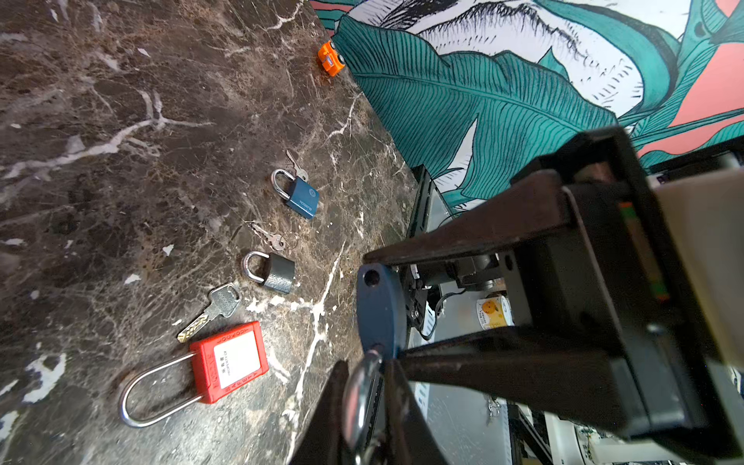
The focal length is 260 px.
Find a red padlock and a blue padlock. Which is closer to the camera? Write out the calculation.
Red padlock: pixel (228, 362), depth ≈ 18.8 cm
Blue padlock: pixel (300, 199), depth ≈ 29.9 cm
Depths: 18.8 < 29.9
Closer: red padlock
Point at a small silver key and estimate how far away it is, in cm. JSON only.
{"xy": [226, 297], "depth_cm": 21.7}
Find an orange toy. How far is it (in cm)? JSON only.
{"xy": [331, 60], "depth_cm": 43.0}
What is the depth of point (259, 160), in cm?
28.6
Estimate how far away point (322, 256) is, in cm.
31.7
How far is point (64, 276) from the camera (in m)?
0.152
